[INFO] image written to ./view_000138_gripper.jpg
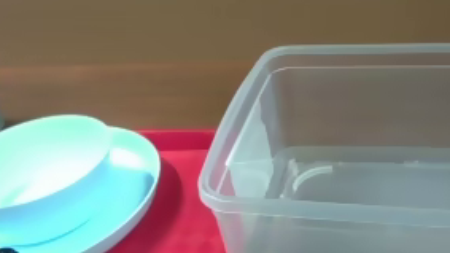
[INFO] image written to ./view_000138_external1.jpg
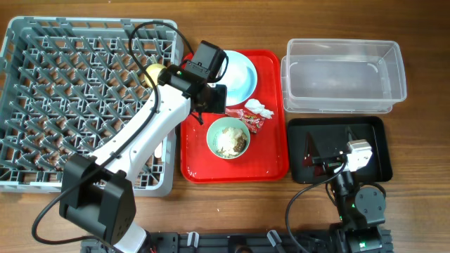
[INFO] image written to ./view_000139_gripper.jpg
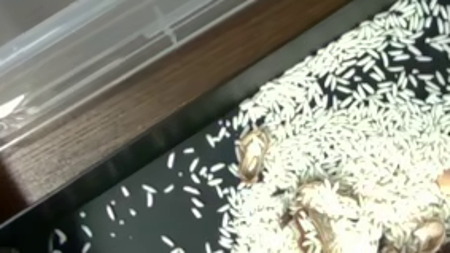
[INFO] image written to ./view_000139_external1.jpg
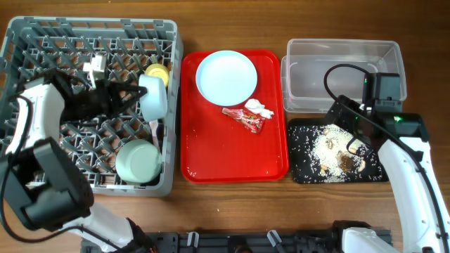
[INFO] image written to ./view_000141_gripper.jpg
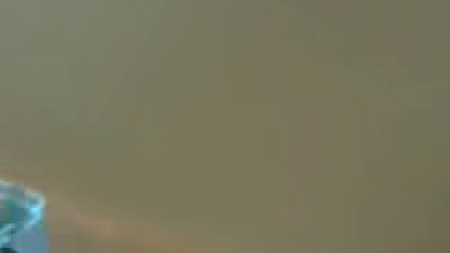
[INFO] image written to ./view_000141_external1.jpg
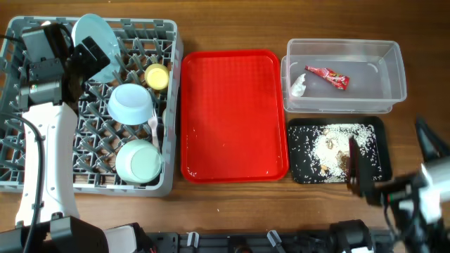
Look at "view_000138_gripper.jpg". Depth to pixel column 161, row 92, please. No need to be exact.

59 centimetres

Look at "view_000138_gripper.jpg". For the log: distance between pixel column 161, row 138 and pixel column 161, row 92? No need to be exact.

12 centimetres

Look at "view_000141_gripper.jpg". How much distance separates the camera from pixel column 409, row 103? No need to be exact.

65 centimetres

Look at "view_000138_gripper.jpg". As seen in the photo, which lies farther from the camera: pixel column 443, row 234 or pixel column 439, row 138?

pixel column 439, row 138

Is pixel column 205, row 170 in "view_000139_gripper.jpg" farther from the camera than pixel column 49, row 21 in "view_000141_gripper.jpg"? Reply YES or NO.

NO

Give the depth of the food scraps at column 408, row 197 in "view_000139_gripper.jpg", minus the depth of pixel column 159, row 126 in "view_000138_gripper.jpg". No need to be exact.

-31 centimetres

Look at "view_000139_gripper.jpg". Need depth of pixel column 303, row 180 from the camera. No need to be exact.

23 centimetres

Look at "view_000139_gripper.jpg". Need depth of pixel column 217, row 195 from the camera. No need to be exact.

24 centimetres

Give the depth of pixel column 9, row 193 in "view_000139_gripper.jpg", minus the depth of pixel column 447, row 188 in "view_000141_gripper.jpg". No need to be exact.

-42 centimetres

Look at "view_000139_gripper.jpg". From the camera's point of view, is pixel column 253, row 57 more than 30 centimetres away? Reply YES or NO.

NO

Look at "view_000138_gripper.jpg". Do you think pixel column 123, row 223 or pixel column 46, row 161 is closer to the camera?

pixel column 123, row 223

